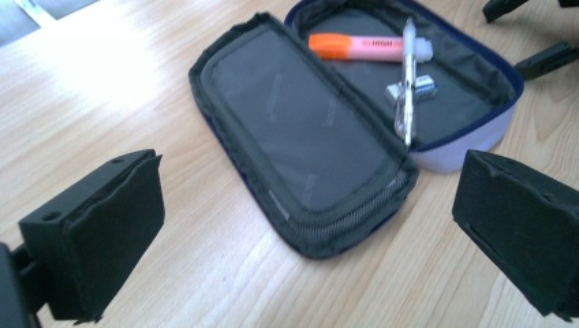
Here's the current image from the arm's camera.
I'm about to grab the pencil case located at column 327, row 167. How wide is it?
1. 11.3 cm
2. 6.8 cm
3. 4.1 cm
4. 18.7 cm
1.
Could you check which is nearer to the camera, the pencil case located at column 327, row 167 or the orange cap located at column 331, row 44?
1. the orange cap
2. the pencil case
2.
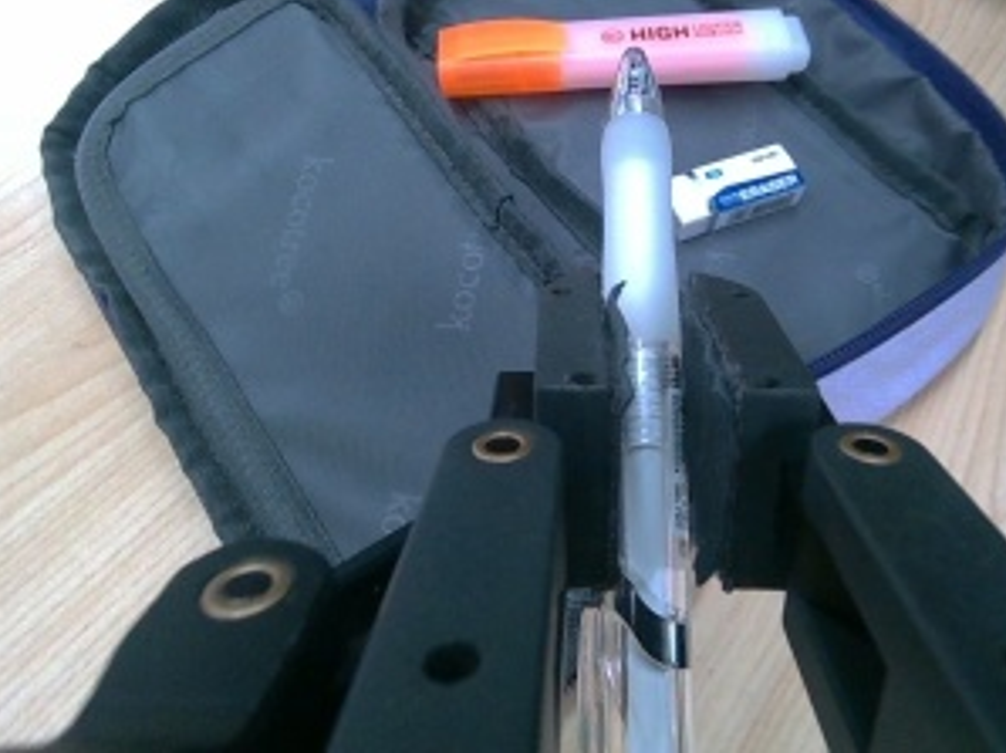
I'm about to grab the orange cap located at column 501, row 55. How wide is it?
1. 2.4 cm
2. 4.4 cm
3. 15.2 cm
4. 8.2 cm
1.
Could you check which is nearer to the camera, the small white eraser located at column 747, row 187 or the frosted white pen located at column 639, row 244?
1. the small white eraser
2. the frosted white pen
2.
